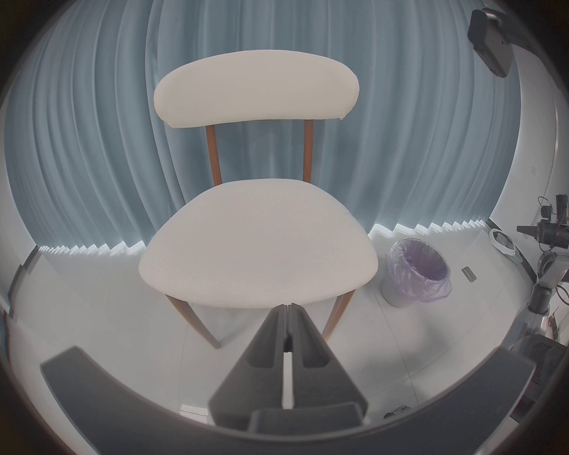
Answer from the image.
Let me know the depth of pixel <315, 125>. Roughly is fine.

22 inches

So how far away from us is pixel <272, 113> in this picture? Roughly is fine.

14 inches

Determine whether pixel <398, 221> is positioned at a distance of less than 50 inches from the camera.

Yes

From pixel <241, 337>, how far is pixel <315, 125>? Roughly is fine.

36 inches

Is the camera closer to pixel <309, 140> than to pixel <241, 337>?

Yes

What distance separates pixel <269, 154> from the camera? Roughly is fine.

24 inches

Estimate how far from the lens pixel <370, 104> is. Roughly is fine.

18 inches

